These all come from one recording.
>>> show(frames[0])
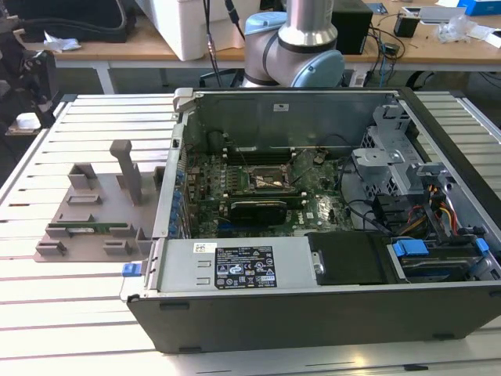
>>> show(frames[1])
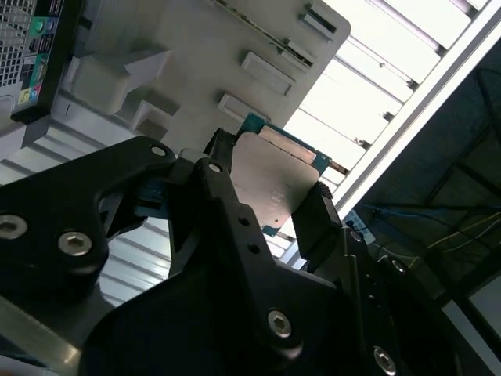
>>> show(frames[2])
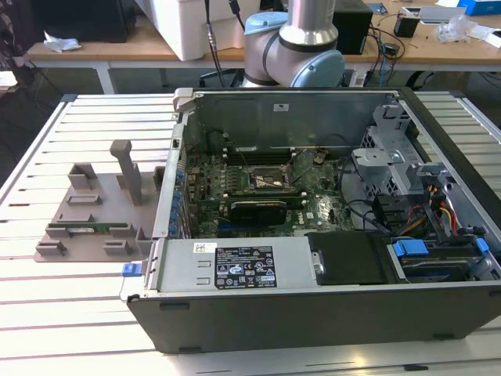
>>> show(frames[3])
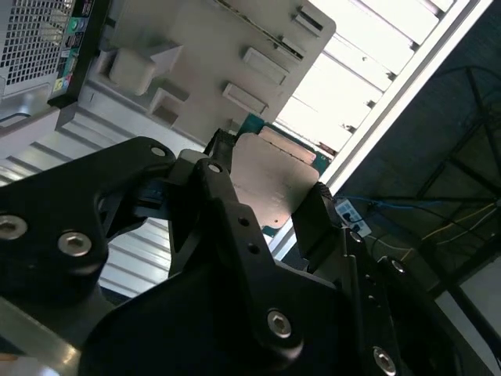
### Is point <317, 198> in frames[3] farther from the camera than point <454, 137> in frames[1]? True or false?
False.

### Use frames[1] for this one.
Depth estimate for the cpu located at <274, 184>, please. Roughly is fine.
~15 cm.

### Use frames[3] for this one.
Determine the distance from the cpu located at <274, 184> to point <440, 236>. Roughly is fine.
~162 cm.

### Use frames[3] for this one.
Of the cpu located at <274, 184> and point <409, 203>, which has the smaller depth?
The cpu located at <274, 184>.

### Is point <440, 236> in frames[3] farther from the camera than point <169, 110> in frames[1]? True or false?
True.

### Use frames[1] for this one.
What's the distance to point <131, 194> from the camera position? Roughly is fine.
~10 cm.

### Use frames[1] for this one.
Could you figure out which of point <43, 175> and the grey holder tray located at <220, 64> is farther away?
The grey holder tray located at <220, 64>.

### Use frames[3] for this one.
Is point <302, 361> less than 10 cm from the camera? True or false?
True.

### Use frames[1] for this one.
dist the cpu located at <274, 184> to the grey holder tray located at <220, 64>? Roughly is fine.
~21 cm.

